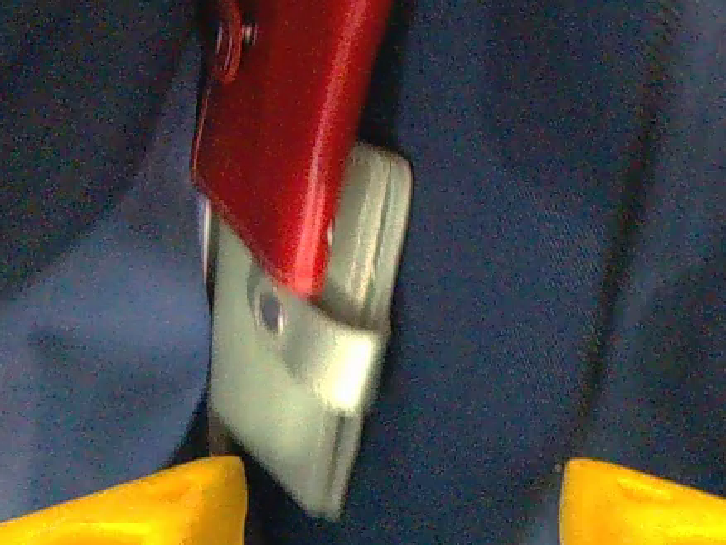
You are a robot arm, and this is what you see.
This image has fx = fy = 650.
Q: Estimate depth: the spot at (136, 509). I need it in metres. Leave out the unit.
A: 0.076
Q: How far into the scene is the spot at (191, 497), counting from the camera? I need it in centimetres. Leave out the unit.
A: 7.9
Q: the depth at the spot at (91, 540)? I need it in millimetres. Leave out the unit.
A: 74
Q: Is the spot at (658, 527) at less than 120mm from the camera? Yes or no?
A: Yes
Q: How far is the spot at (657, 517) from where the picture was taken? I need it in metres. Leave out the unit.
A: 0.071
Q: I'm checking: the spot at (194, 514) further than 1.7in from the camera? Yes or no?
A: Yes
